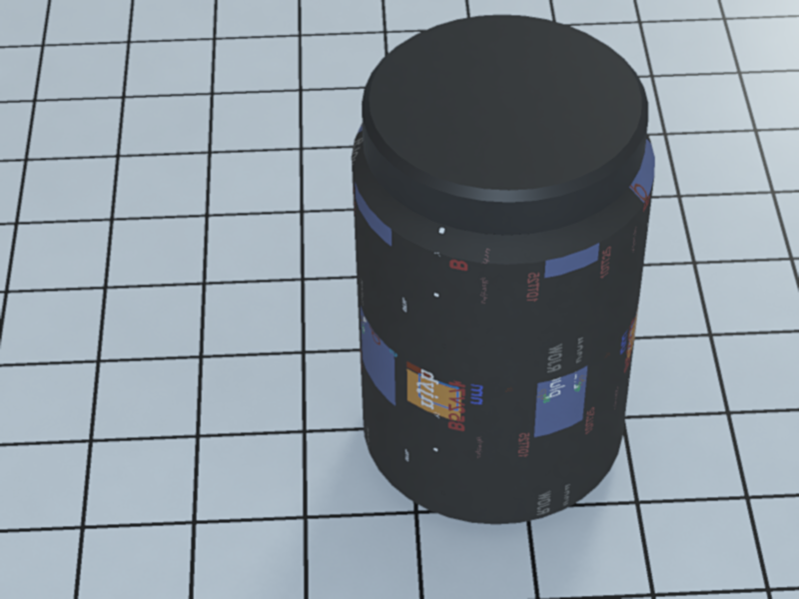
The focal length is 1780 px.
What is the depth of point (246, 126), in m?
0.648
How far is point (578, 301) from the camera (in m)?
0.454
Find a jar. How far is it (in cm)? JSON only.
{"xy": [499, 263], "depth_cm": 43.8}
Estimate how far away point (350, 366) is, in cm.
56.7
